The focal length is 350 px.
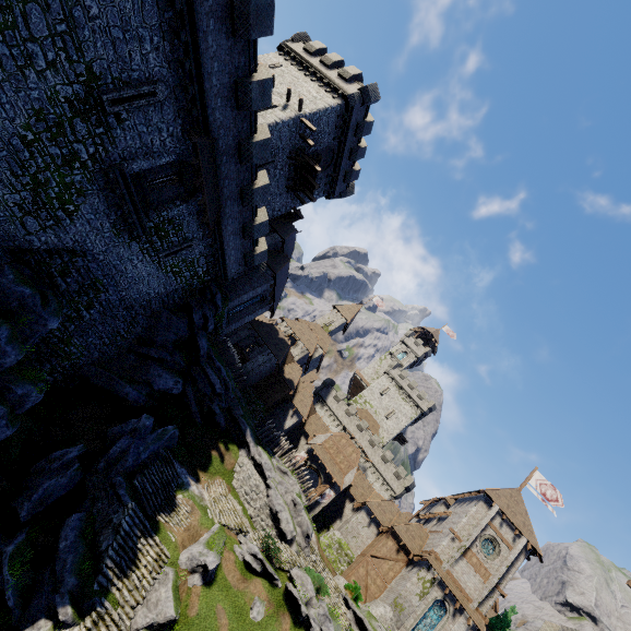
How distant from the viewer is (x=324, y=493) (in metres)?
38.9

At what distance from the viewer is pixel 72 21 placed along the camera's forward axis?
11601mm

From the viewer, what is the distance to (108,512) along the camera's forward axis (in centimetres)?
1845

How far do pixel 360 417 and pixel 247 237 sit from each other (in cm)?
4698

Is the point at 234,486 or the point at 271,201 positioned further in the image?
the point at 271,201

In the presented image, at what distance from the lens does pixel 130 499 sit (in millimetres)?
18852

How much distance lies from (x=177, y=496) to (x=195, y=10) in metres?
26.0

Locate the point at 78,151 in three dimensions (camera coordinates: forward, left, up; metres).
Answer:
(14.54, 9.99, 6.90)

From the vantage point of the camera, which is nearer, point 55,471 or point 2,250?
point 2,250

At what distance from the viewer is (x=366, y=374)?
72.2 m

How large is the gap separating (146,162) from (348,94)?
20.1 m

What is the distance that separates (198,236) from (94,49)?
10.9 meters

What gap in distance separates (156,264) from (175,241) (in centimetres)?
196

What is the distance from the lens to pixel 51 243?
16762mm

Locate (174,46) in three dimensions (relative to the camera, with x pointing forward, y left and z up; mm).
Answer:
(13959, 5702, 10830)

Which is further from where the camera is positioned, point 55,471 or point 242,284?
point 242,284

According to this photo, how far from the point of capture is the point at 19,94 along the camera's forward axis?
12092mm

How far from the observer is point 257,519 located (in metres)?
29.8

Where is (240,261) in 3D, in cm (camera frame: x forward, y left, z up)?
(2662, 574, 414)

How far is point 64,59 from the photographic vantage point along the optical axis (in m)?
12.2

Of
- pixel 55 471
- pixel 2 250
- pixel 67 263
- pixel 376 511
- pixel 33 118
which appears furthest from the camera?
pixel 376 511

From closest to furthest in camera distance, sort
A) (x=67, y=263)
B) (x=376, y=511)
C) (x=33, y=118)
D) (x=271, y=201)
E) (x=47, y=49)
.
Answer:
(x=47, y=49), (x=33, y=118), (x=67, y=263), (x=271, y=201), (x=376, y=511)

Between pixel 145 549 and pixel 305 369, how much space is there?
33173 mm
